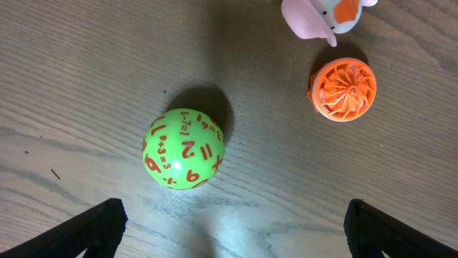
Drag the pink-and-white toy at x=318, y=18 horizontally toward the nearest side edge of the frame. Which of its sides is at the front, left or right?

right

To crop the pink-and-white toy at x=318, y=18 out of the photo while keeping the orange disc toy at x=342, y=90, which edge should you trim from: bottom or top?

top

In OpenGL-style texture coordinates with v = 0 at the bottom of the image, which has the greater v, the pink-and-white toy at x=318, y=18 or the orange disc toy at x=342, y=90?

the pink-and-white toy

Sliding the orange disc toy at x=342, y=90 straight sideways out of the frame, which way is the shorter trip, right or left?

right

